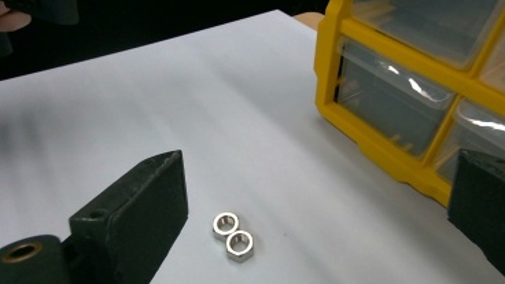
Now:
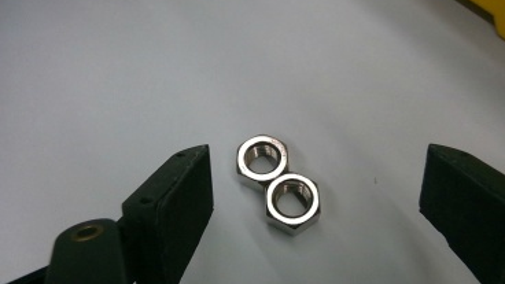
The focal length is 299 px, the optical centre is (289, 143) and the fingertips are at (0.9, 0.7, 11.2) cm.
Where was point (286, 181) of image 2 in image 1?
[237, 234]
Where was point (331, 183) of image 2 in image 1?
[261, 235]
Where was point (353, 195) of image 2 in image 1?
[272, 242]
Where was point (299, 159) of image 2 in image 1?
[246, 224]
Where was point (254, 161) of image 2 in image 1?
[222, 225]
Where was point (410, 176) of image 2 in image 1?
[303, 232]
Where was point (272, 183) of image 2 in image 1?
[230, 235]
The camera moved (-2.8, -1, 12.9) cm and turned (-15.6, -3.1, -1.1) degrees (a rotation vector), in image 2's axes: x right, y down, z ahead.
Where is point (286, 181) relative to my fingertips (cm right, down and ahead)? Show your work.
Match in image 1: (237, 234)
Lens distortion: small
Without the rotation = (237, 234) rotated by (15.6, 3.1, 1.1) degrees = (255, 149)
Shift in y = 149 - 181 = -32 px
Pixels from centre = 149 - 143 = 6 px
Depth = (focal length * move down - pixels from centre * move ahead) / shift = (299 * (-1) - 6 * 12.9) / (-32) = (-299 - 77.4) / (-32) = -376.4 / (-32) = 11.8 cm
Right of the camera = (x - centre x) * depth / focal length = (286 - 289) * 11.8 / 299 = -0.1 cm
Down from the camera = (y - centre y) * depth / focal length = (181 - 143) * 11.8 / 299 = 1.5 cm
From the fingertips = (right, down, depth) - fingertips = (-0.1, 1.5, 11.8) - (0.9, 0.7, 11.2) = (-1.0, 0.8, 0.6) cm
Between the fingers? yes
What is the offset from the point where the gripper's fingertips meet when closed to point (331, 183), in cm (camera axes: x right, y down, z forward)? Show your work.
Match in image 1: (261, 235)
Lens distortion: small
Without the rotation = (261, 235) rotated by (15.6, 3.1, 1.1) degrees = (277, 150)
Shift in x = 277 - 331 = -54 px
Pixels from centre = 277 - 289 = -12 px
Depth = (focal length * move right - pixels from centre * move ahead) / shift = (299 * (-2.8) - (-12) * 12.9) / (-54) = (-837.2 - (-154.8)) / (-54) = -682.4 / (-54) = 12.6 cm
Right of the camera = (x - centre x) * depth / focal length = (331 - 289) * 12.6 / 299 = 1.8 cm
Down from the camera = (y - centre y) * depth / focal length = (183 - 143) * 12.6 / 299 = 1.7 cm
From the fingertips = (right, down, depth) - fingertips = (1.8, 1.7, 12.6) - (0.9, 0.7, 11.2) = (0.9, 1.0, 1.4) cm
Between the fingers? maybe
